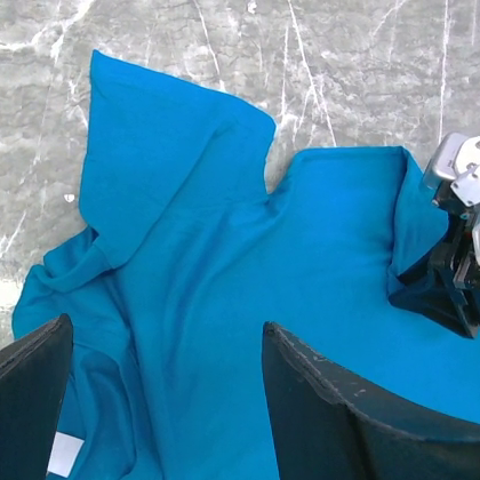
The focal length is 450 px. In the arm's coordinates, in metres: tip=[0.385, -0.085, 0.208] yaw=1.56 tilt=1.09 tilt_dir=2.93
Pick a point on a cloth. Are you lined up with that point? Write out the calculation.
Cloth: pixel (189, 256)
Where the gripper would land if lowered vertically: (89, 341)
Error right in the picture ≈ 0.077 m
Error up in the picture ≈ 0.069 m
Picture right, in the arm's axes = (cos(yaw), sin(yaw)) = (cos(1.56), sin(1.56)) = (0.011, 1.000)
Picture up, in the arm's axes = (-sin(yaw), cos(yaw)) = (-1.000, 0.011)
Move = error right × picture right + error up × picture up = 0.077 × (0.011, 1.000) + 0.069 × (-1.000, 0.011) = (-0.068, 0.078) m
Target = tip + move = (0.385, -0.085) + (-0.068, 0.078) = (0.317, -0.007) m
Distance to move = √((-0.068)² + 0.078²) = 0.103 m
Lined up (within 0.02 m)? 0.103 ≥ 0.02, so no
